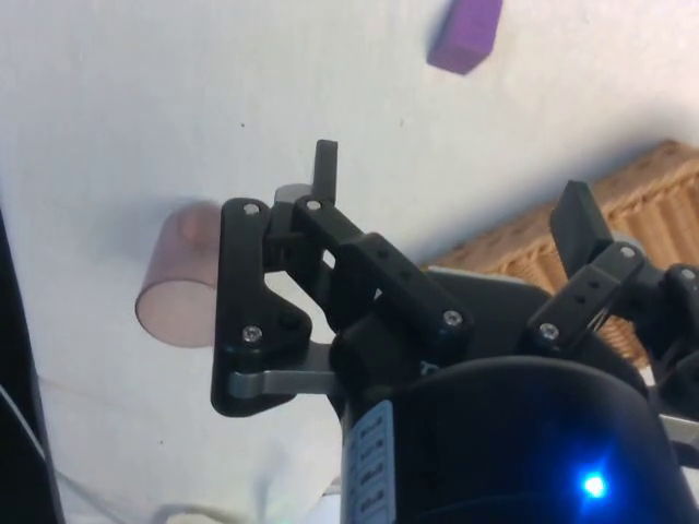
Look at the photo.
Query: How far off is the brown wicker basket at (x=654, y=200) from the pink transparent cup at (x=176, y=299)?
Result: 33.9 centimetres
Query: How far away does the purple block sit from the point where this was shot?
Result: 41.2 centimetres
